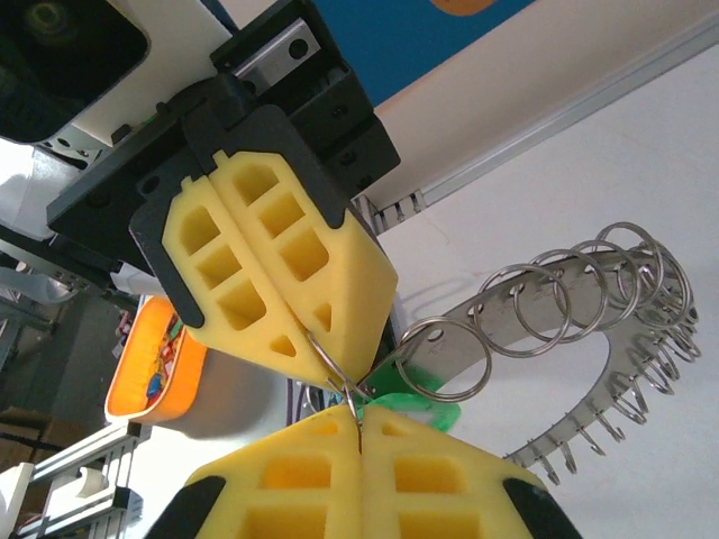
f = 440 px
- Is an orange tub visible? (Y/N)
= Y
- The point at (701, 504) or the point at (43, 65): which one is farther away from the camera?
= point at (701, 504)
